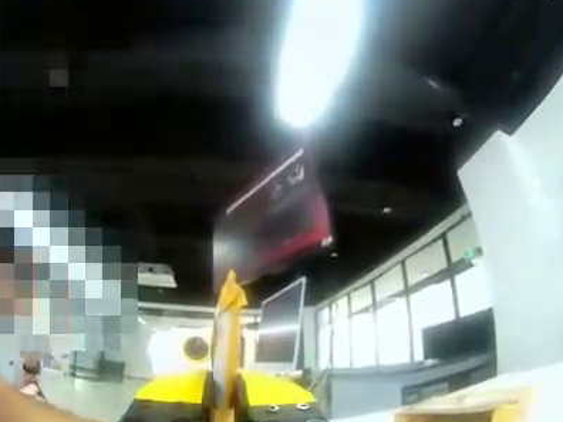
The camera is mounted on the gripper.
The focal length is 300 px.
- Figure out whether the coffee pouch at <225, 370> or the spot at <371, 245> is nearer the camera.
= coffee pouch at <225, 370>
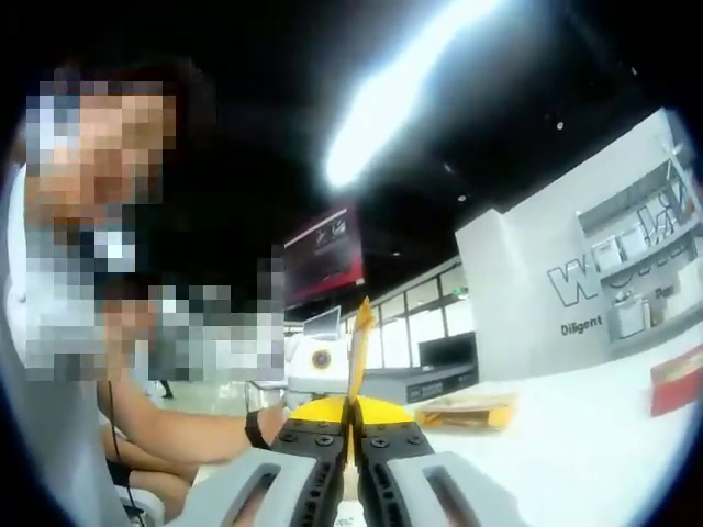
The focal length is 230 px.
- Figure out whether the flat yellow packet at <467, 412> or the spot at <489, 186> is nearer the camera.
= flat yellow packet at <467, 412>
